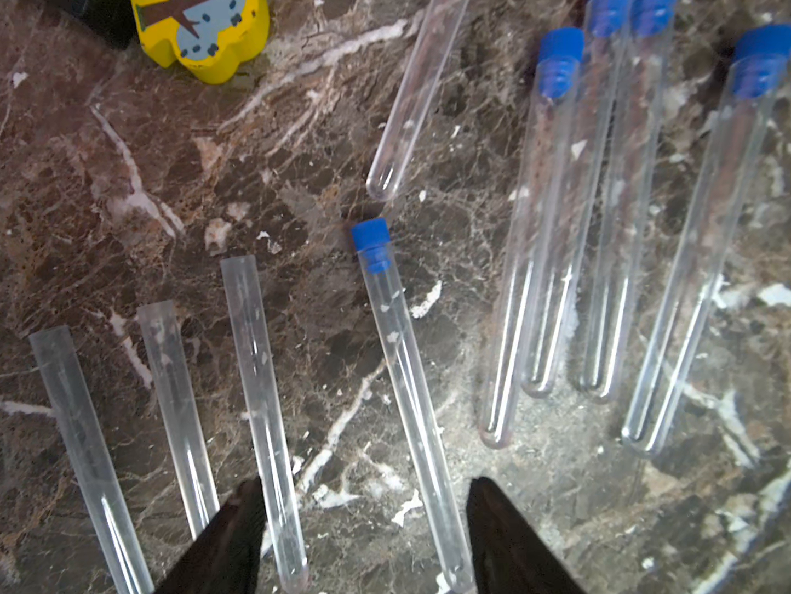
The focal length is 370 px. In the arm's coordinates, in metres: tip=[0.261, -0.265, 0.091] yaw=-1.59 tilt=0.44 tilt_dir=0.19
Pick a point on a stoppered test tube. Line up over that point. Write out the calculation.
Stoppered test tube: pixel (403, 376)
Spot straight below the gripper: (377, 395)
Offset right in the image ≈ 0.012 m
Offset up in the image ≈ 0.009 m
Image right, in the arm's axes = (cos(yaw), sin(yaw)) = (cos(-1.59), sin(-1.59)) = (-0.019, -1.000)
Image up, in the arm's axes = (-sin(yaw), cos(yaw)) = (1.000, -0.019)
Move = offset right * image right + offset up * image up = 0.012 * (-0.019, -1.000) + 0.009 * (1.000, -0.019) = (0.009, -0.012) m
Target = tip + move = (0.261, -0.265) + (0.009, -0.012) = (0.270, -0.277) m
Distance to move = sqrt(0.009^2 + (-0.012)^2) = 0.015 m
Lined up before the move (within 0.02 m)? 0.015 < 0.02, so yes
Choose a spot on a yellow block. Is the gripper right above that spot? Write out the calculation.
Yellow block: pixel (208, 58)
Spot straight below the gripper: (377, 395)
Offset right in the image ≈ -0.070 m
Offset up in the image ≈ 0.138 m
Image right, in the arm's axes = (cos(yaw), sin(yaw)) = (cos(-1.59), sin(-1.59)) = (-0.019, -1.000)
Image up, in the arm's axes = (-sin(yaw), cos(yaw)) = (1.000, -0.019)
Move = offset right * image right + offset up * image up = -0.070 * (-0.019, -1.000) + 0.138 * (1.000, -0.019) = (0.139, 0.067) m
Target = tip + move = (0.261, -0.265) + (0.139, 0.067) = (0.400, -0.198) m
Distance to move = sqrt(0.139^2 + 0.067^2) = 0.154 m
Lined up (within 0.02 m)? 0.154 >= 0.02, so no
